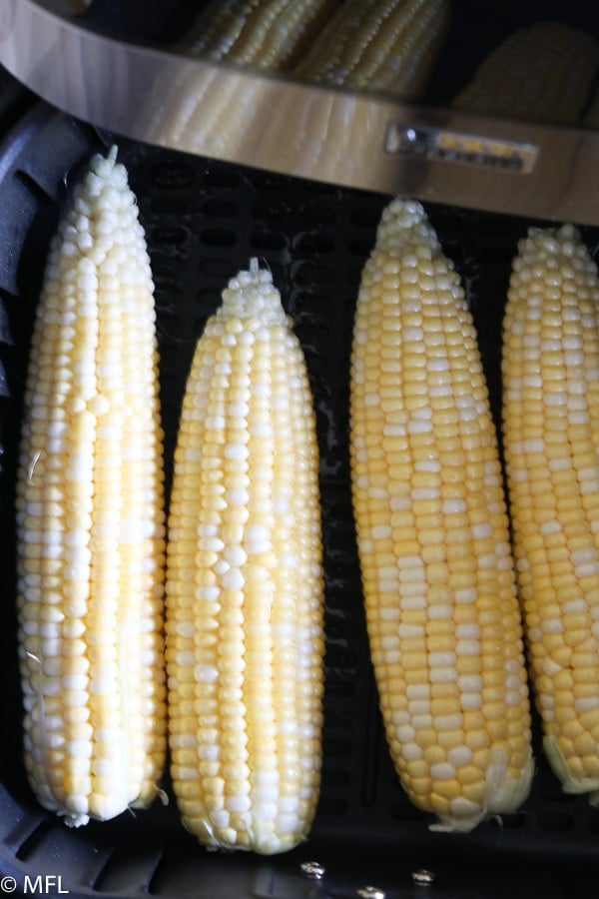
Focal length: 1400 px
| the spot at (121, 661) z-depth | 41.1 cm |
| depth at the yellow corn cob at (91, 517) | 40.9 cm |
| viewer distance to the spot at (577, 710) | 40.7 cm |
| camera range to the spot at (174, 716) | 41.5 cm |
